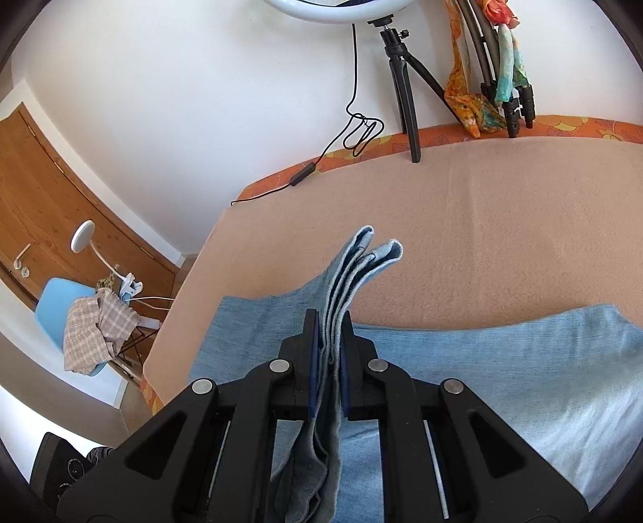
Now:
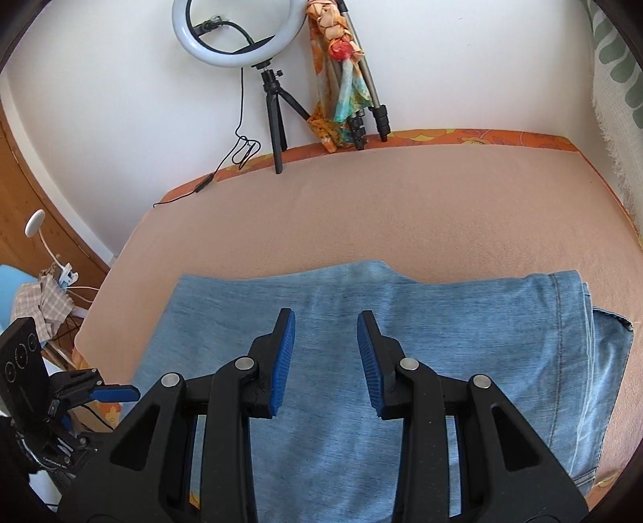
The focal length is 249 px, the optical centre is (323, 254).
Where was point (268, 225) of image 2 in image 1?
[442, 239]
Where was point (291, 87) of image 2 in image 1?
[418, 54]
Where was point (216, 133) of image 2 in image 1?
[312, 113]
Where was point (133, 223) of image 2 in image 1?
[205, 223]
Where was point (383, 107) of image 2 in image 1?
[529, 87]
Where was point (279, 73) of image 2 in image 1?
[405, 33]
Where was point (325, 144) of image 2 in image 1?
[469, 127]
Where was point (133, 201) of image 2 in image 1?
[204, 199]
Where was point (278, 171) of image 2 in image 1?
[415, 159]
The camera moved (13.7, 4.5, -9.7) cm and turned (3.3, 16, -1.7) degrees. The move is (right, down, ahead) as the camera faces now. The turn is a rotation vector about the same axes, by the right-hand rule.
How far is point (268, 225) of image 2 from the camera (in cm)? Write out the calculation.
Match in image 1: (442, 239)
Lens distortion: too large to triangulate
Depth ≈ 36.5 cm
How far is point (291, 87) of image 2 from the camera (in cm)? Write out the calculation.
Match in image 1: (418, 54)
Lens distortion: too large to triangulate
Depth ≈ 41.6 cm
